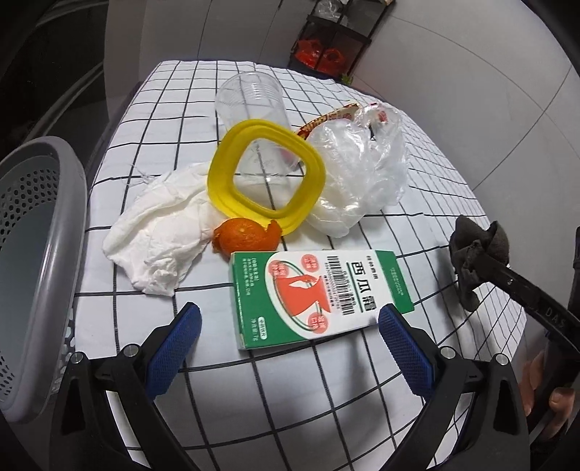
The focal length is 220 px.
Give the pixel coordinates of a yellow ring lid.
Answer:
[264, 174]

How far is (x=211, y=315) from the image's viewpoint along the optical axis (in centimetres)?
11.6

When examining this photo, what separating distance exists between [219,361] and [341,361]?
76 millimetres

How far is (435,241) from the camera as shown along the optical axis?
0.229 metres

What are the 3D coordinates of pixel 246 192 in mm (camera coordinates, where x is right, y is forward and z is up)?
(-35, 170, 39)

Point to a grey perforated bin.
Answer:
(32, 253)

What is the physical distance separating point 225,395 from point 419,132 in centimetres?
67.3

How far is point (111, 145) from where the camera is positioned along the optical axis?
145 millimetres

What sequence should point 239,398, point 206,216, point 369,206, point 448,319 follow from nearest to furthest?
point 239,398 → point 206,216 → point 369,206 → point 448,319

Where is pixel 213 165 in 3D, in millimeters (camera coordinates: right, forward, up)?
(-51, 133, 50)

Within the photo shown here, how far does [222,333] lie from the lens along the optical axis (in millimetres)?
113

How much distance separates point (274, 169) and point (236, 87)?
3.42 inches

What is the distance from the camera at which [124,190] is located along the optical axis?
0.131 metres

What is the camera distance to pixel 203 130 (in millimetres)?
192

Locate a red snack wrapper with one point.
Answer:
(326, 120)

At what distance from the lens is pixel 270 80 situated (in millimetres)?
170

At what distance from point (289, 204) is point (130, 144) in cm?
16.3

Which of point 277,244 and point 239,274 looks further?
point 277,244

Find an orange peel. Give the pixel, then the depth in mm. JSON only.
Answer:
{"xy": [246, 237], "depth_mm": 126}

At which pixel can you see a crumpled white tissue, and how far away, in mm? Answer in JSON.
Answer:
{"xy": [159, 232], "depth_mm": 110}

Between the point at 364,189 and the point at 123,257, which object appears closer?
the point at 123,257

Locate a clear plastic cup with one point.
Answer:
(250, 101)

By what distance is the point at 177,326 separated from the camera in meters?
0.084
